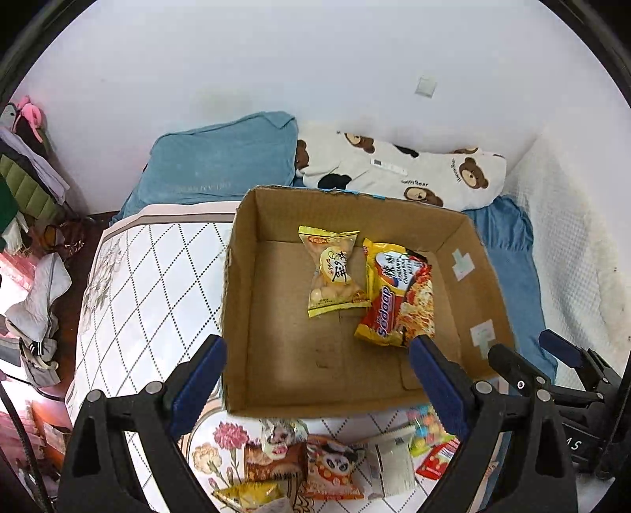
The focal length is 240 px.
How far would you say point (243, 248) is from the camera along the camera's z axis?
0.246 meters

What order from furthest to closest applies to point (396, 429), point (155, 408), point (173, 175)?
1. point (173, 175)
2. point (396, 429)
3. point (155, 408)

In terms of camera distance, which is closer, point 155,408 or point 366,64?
point 155,408

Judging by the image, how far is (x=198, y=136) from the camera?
30.15 inches

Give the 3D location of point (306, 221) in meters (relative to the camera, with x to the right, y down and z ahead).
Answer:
(-0.011, -0.057, 0.298)

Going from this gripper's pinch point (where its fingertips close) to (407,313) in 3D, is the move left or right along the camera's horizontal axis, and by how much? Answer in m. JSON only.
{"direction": "right", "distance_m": 0.111}

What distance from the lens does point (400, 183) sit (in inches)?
31.64

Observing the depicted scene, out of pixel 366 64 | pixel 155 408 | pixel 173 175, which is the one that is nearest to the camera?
pixel 155 408

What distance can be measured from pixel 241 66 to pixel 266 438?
0.899m

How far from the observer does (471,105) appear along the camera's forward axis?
0.644 m

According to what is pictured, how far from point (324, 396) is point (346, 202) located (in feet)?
0.729

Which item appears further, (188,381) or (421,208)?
(421,208)

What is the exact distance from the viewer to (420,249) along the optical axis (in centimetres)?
36.2

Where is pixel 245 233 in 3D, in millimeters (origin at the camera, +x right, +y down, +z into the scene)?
(-75, -37, 252)

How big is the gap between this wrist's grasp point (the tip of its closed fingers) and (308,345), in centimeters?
14.6

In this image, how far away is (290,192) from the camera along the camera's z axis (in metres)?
0.260

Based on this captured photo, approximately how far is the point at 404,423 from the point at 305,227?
0.279m

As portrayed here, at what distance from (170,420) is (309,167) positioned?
2.644 ft

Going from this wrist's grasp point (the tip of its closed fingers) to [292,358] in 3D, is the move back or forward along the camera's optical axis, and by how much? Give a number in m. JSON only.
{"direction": "forward", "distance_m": 0.126}

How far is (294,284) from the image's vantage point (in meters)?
0.301

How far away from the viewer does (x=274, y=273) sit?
305 mm

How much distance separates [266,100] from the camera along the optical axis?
0.670 meters

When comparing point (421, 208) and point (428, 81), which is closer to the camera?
point (421, 208)

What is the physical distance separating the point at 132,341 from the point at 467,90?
1.166 m

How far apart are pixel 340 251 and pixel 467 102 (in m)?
0.902

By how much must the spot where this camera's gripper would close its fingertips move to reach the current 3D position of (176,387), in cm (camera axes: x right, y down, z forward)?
(-4.9, 0.8, -6.3)

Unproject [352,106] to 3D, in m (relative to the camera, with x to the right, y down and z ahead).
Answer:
(0.129, -0.558, 0.701)
